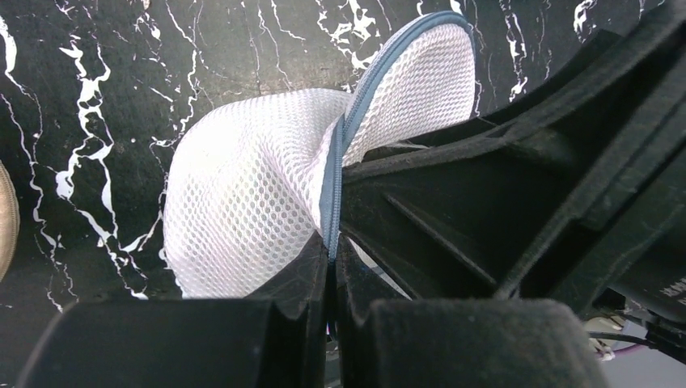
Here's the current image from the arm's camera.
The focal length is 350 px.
Query: Need the closer of point (192, 255) and point (633, 204) to the camera.
Result: point (633, 204)
Query: Is point (635, 356) further away from the camera than point (45, 300)?
Result: Yes
Query: Distance of point (294, 37) from camera < 60 cm?
Result: Yes
Query: If I'm looking through this camera, how far away is point (603, 162) (cm)? Just the number.
Result: 8.1
Query: What's the spatial distance between point (635, 356) and point (633, 204) (cm)? Just the number.
Result: 55.5
Query: What's the range from the camera to point (639, 111) (cm)? Just the number.
Result: 7.5
